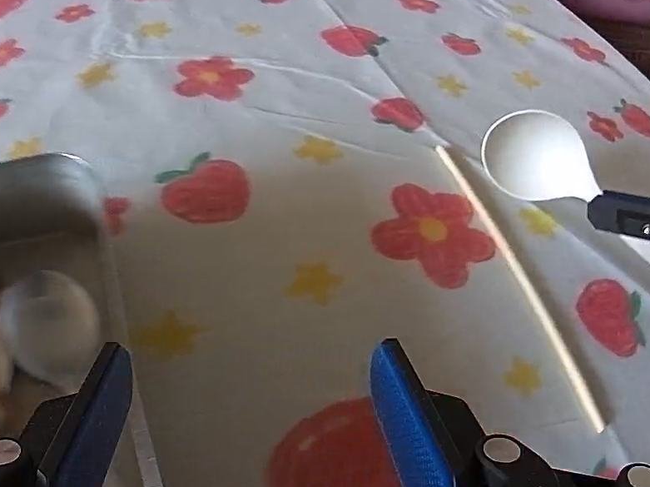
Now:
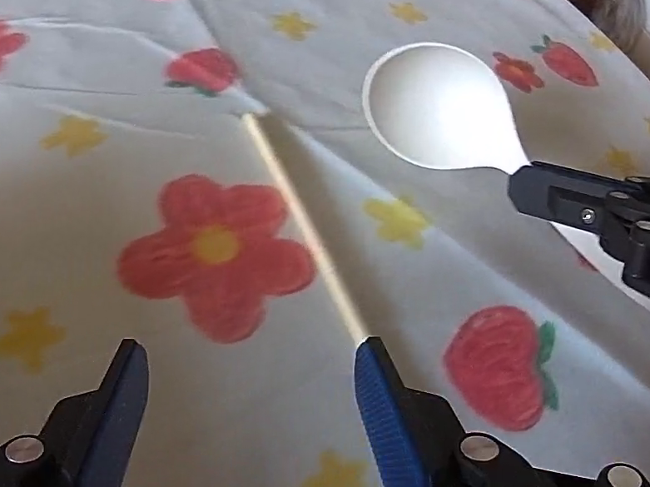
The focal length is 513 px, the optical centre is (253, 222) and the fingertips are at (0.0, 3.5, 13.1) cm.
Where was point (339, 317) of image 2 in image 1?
[514, 277]
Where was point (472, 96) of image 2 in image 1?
[558, 149]
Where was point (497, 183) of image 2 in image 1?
[580, 208]
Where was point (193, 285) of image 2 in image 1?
[423, 253]
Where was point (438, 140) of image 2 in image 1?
[532, 180]
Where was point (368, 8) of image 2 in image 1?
[499, 75]
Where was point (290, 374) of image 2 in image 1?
[489, 309]
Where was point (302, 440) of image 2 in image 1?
[500, 349]
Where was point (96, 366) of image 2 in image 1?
[371, 302]
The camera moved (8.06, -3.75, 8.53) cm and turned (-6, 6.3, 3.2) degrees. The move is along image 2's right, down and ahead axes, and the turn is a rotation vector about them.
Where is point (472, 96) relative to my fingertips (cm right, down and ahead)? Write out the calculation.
Same point in image 1: (558, 149)
Lens distortion: too large to triangulate
Depth by eye ≈ 18.4 cm
Right of the camera ≈ 8.6 cm
Down from the camera ≈ -4.9 cm
From the fingertips = (right, down, depth) − fingertips = (8.6, -4.9, 18.4) − (0.0, 3.5, 13.1) = (8.6, -8.4, 5.3) cm
Would closing now pinch that exact spot? no
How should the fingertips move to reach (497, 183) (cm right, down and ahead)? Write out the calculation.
Same point in image 1: (580, 208)
Lens distortion: too large to triangulate
Depth by eye ≈ 21.9 cm
Right of the camera ≈ 11.4 cm
Down from the camera ≈ -1.8 cm
From the fingertips = (right, down, depth) − fingertips = (11.4, -1.8, 21.9) − (0.0, 3.5, 13.1) = (11.4, -5.3, 8.8) cm
Would closing now pinch that exact spot? no
